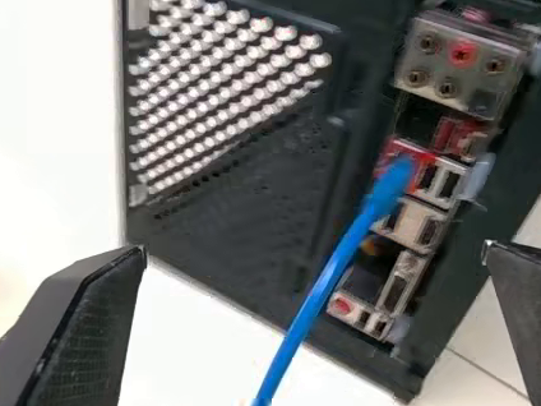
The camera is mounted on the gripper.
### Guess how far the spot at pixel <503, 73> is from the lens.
16.1cm

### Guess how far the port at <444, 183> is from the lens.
19.0cm

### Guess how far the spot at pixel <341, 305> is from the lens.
24.8cm

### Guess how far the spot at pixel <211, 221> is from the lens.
25.8cm

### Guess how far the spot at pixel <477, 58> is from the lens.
16.2cm

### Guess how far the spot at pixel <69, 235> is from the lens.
30.7cm

